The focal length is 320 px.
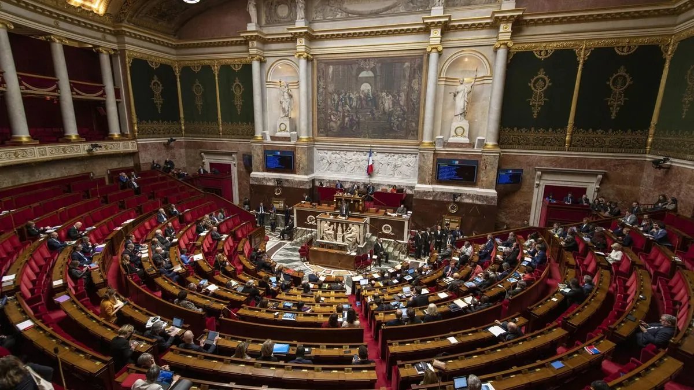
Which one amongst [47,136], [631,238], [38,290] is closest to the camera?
[38,290]

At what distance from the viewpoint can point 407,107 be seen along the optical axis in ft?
58.5

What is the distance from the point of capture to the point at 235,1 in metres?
19.4

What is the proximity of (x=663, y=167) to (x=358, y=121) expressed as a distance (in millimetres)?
13843

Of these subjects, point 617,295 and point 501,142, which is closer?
point 617,295

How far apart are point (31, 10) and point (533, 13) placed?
22125 mm

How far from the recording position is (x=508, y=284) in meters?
8.51

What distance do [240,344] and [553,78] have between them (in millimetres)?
17463

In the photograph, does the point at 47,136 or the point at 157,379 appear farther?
the point at 47,136

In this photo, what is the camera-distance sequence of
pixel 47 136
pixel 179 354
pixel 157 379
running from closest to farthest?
pixel 157 379 → pixel 179 354 → pixel 47 136

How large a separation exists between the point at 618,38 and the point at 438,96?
7994mm

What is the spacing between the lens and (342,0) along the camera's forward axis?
1791 cm

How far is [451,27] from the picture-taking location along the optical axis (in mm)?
16188

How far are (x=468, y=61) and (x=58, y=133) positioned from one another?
21440mm

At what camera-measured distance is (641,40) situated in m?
14.1

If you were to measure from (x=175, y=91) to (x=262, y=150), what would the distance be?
7.37m

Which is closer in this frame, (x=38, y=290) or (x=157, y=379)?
(x=157, y=379)

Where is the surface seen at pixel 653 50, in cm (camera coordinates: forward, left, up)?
(1405, -1348, 634)

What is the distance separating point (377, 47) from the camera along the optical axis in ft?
57.7

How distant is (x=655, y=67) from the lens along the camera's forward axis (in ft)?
46.4

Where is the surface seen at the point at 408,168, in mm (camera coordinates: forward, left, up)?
(18266, -3483, 1502)

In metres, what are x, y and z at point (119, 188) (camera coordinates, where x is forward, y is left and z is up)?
(15.44, 10.98, 0.29)

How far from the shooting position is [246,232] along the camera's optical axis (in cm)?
1484
